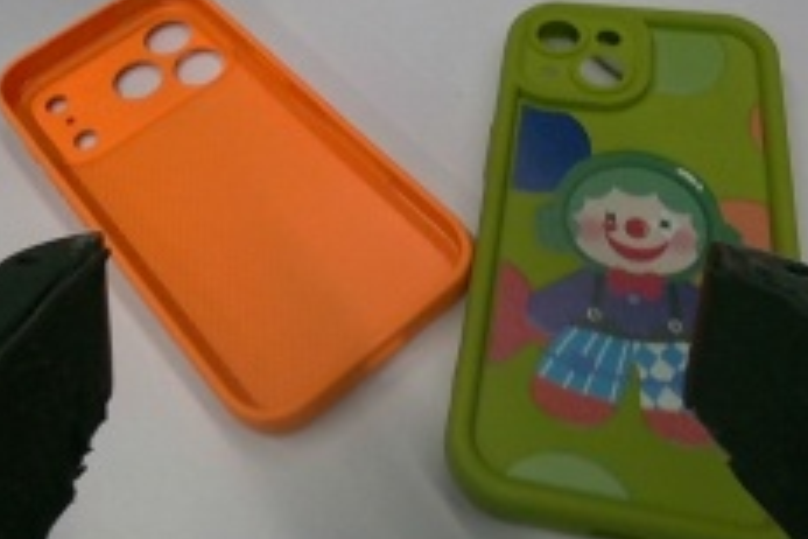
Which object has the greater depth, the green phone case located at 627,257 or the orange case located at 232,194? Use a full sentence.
Given the green phone case located at 627,257 and the orange case located at 232,194, the farther one from the lens is the orange case.

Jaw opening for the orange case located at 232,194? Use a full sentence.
The orange case located at 232,194 measures 0.074 metres across.

